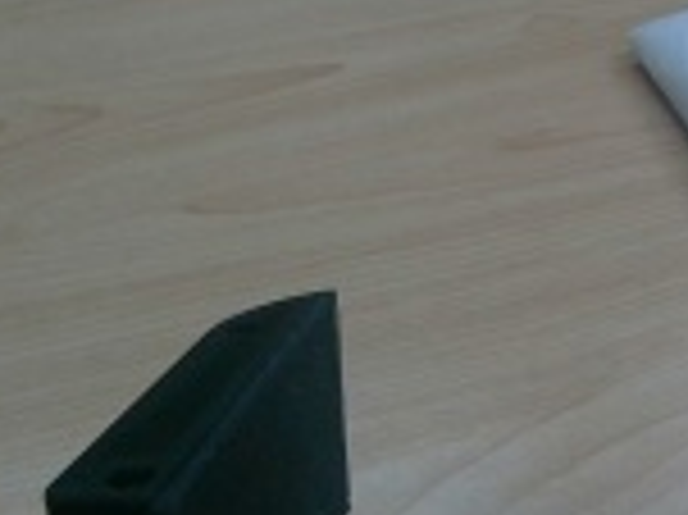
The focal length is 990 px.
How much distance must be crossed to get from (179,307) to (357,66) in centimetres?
10.9

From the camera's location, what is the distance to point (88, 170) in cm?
30.0

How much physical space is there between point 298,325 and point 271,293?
16.9cm

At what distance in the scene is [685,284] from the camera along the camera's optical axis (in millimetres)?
250

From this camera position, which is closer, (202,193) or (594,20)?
(202,193)

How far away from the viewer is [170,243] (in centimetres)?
27.7

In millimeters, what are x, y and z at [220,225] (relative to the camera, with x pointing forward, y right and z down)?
(280, -31, -8)

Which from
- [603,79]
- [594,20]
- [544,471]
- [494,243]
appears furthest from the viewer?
[594,20]

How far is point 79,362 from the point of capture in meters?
0.251

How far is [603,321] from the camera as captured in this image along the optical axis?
0.801 feet

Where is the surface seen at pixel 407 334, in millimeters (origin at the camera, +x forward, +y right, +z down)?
(247, 16, 19)

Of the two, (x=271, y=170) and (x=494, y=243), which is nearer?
(x=494, y=243)

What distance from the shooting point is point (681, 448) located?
0.710 ft

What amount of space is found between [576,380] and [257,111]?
0.444 feet

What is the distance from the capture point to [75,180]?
0.974 feet

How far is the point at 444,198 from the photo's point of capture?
0.281m

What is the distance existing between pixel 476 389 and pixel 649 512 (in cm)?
5.1

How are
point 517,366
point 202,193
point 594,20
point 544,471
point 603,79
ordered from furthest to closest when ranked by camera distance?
point 594,20, point 603,79, point 202,193, point 517,366, point 544,471

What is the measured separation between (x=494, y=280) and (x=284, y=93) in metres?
0.100

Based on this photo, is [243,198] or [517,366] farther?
[243,198]

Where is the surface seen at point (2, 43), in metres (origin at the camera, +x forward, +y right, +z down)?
(0.345, -0.103, -0.067)

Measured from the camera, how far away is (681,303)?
246 millimetres
